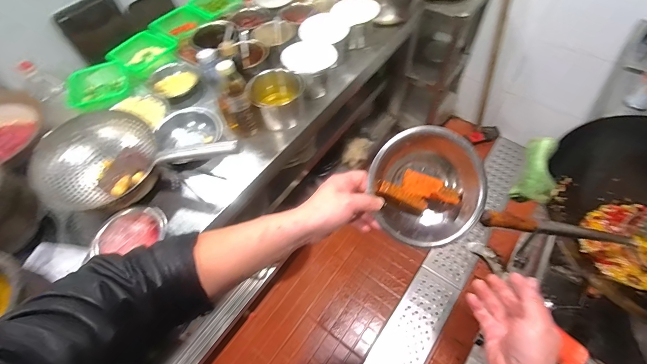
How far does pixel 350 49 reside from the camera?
3.728 ft

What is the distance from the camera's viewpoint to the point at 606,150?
0.67 metres

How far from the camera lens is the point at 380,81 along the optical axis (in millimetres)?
1517

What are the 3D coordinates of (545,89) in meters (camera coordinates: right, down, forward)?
(1.113, -0.464, 1.613)

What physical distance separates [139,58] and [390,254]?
1.36 metres

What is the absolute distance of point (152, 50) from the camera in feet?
3.87

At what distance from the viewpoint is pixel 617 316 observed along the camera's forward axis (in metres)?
0.65

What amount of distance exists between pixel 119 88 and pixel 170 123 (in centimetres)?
26.5

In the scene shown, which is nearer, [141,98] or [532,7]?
[141,98]

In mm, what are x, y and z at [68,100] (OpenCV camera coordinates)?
(-814, -260, 1029)

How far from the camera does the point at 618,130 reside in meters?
0.65

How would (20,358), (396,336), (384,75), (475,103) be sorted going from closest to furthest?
1. (20,358)
2. (396,336)
3. (384,75)
4. (475,103)

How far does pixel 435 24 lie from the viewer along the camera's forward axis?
1.59 metres

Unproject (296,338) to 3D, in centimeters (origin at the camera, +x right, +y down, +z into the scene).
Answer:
(-11.7, 69.2, 142.1)

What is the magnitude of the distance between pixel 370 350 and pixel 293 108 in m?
1.07

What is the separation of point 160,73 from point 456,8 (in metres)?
1.15

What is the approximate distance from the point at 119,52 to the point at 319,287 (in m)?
1.25

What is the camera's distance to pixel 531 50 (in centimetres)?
155.4

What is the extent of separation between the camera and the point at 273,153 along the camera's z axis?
0.91 meters

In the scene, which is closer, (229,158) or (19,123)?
(229,158)

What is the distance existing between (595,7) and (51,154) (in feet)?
6.49

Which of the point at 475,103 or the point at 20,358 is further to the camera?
the point at 475,103

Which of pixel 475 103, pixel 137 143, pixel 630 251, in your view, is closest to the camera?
pixel 630 251
